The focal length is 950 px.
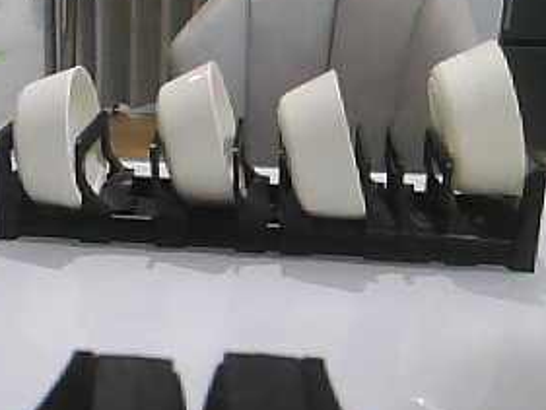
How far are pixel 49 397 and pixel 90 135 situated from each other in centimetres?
66.6

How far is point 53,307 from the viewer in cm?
61.2

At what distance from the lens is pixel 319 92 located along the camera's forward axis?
704 millimetres

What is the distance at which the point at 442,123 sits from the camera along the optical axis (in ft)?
2.37

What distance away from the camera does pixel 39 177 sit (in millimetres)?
703

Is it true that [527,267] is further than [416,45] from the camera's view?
No

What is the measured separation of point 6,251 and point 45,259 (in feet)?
0.11

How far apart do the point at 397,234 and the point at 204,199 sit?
14.6 cm

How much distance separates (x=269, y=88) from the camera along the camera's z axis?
158.9 cm

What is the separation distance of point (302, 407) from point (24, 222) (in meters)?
0.64

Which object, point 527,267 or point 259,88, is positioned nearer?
point 527,267

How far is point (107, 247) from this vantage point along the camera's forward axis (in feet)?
2.33

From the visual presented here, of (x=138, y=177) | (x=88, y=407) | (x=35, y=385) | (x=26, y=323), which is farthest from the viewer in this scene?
(x=138, y=177)

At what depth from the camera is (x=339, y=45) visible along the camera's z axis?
5.201 feet

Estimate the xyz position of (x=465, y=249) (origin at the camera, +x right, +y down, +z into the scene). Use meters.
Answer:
(0.139, 0.033, 0.709)

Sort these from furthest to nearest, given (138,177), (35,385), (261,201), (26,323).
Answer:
1. (138,177)
2. (261,201)
3. (26,323)
4. (35,385)

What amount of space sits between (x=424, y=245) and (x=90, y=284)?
0.804ft

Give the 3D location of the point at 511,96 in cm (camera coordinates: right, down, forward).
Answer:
(16.6, -7.6, 68.5)

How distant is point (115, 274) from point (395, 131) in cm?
92.8

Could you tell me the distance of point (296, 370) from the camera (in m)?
0.11

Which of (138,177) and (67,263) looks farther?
(138,177)

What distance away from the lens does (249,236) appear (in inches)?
27.94

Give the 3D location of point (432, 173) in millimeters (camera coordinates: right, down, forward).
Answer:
(129, -25, 788)
